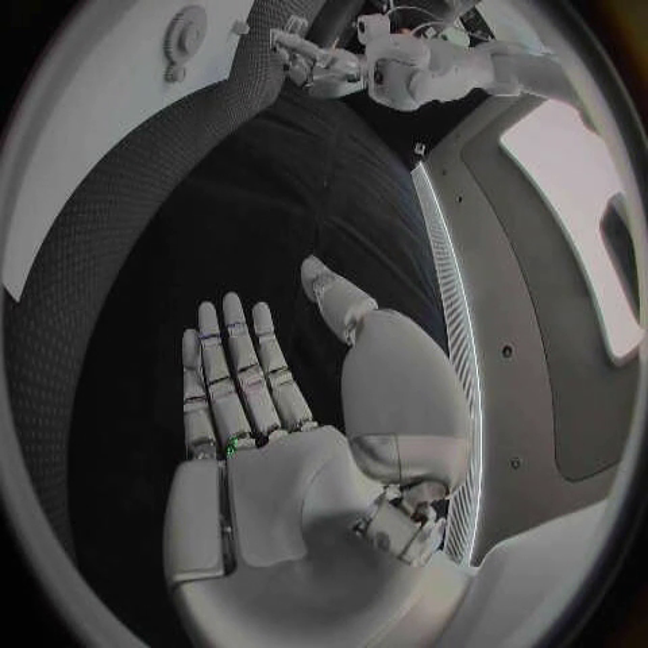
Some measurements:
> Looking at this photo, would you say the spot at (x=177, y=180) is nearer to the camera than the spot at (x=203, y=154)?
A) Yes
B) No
A)
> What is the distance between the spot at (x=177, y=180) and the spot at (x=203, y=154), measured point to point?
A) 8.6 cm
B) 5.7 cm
A)
